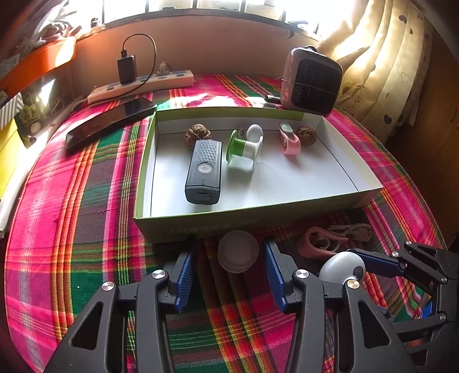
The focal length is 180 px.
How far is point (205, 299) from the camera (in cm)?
10.5
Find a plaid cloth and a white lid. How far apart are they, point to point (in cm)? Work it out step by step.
Plaid cloth: at (239, 321), depth ≈ 9.7 cm
White lid: at (238, 248), depth ≈ 11.2 cm
Difference across the image ≈ 5.0 cm
Depth difference = 11.2 - 9.7 = 1.5 cm
Straight-line distance = √(difference across the image² + depth difference²) = √(5.0² + 1.5²) = 5.2 cm
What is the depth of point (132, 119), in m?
0.222
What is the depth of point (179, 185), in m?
0.158
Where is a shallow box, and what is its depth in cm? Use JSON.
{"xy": [327, 178], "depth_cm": 19.1}
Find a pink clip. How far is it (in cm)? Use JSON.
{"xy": [305, 248], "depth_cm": 12.2}
